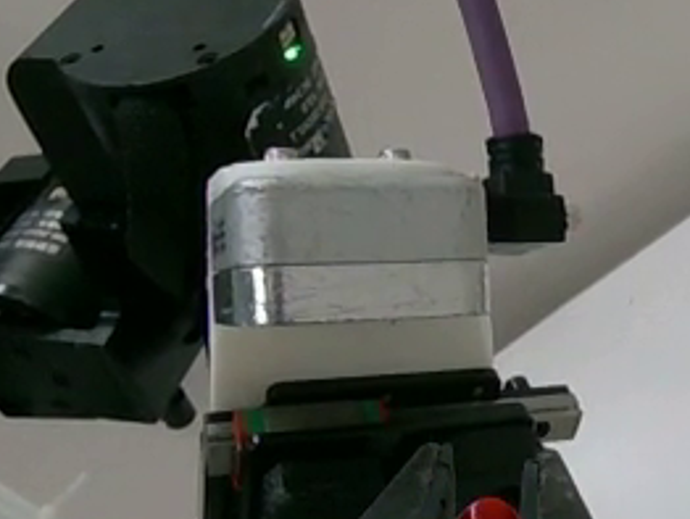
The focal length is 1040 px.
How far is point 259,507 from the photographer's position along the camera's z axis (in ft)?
0.682

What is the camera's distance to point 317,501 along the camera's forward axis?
0.654ft

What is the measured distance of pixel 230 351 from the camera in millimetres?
209

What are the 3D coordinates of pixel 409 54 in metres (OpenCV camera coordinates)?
(0.049, -0.150, 0.776)

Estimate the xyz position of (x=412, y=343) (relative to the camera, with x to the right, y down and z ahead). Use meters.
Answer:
(0.014, 0.017, 0.214)

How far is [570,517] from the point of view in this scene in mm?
109

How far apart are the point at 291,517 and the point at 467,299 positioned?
58 mm

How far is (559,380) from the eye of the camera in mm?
769

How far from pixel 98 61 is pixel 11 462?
2.266 feet

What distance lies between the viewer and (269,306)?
0.567 feet

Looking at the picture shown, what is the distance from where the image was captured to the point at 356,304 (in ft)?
0.569

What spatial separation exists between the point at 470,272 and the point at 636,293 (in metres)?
0.643

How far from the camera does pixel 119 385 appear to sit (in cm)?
31.1

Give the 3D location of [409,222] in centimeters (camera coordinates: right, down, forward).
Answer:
(1.1, -0.6, 17.4)

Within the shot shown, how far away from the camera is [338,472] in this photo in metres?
0.202
